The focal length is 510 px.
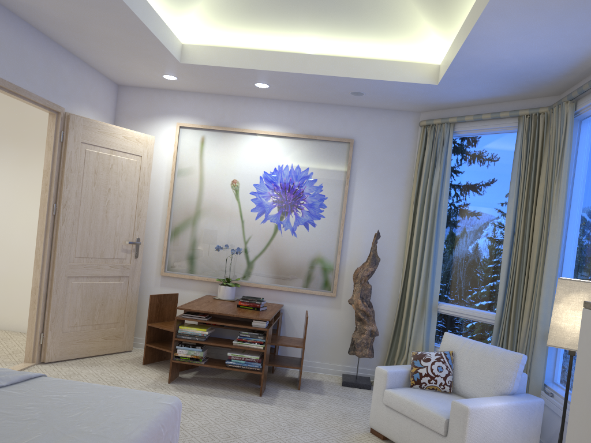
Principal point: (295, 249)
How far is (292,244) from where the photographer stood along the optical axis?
188 inches

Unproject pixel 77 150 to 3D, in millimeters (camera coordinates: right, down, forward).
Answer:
(-1763, -799, 4135)

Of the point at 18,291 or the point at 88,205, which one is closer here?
the point at 88,205

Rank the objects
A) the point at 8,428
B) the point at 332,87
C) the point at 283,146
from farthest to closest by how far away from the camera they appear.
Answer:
the point at 283,146 > the point at 332,87 > the point at 8,428

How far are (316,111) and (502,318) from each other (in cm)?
243

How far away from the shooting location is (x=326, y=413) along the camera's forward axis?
371 centimetres

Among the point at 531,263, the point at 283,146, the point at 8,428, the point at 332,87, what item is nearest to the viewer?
the point at 8,428

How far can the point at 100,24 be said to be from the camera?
3.38 metres

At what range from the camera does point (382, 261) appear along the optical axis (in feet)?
15.5

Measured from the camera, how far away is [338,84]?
4099 mm

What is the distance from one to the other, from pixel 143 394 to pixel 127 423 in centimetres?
33

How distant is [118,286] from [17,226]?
1354 millimetres

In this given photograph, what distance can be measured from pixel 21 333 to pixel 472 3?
4800 millimetres

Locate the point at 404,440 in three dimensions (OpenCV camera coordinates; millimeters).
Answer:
(668, 1169, 3120)

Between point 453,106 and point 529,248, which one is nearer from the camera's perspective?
point 529,248

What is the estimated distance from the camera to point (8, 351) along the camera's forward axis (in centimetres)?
435

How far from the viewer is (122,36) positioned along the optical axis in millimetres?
3563

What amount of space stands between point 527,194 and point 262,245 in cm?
230

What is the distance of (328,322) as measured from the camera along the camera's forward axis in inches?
188

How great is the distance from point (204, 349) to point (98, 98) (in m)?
2.44

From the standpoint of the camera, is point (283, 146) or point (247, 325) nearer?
point (247, 325)

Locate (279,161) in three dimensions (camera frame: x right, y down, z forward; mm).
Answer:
(-154, -815, 4777)

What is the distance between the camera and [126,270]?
4.64 meters
